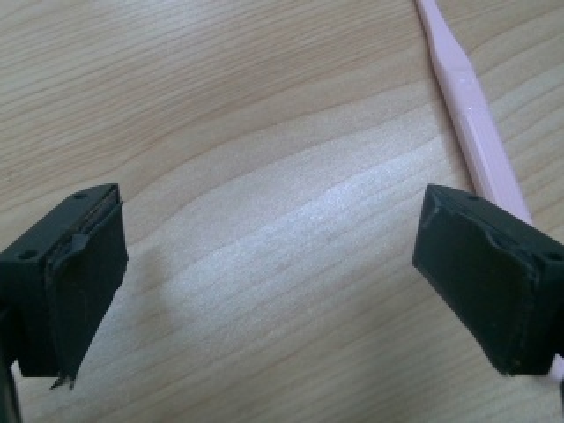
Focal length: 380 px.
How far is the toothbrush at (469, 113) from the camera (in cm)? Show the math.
Actual size: about 1.2 cm
Edges: (452, 120), (486, 108)
Size in pixels = sqrt((486 - 452)^2 + (120 - 108)^2) = 36 px
Depth = focal length * actual size / size in pixels = 380 * 1.2 / 36 = 12.7 cm
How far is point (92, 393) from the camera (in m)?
0.105
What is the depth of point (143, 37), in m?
0.150
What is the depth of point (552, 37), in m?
0.152
